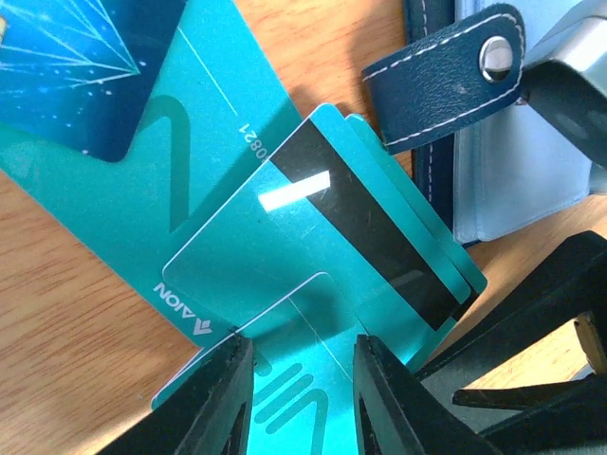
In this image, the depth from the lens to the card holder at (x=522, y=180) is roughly 12 cm.
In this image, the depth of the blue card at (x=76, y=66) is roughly 6 cm.
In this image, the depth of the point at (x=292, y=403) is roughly 11 cm.
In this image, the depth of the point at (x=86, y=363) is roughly 8 cm.
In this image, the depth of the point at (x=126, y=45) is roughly 7 cm.
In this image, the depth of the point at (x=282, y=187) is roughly 9 cm.
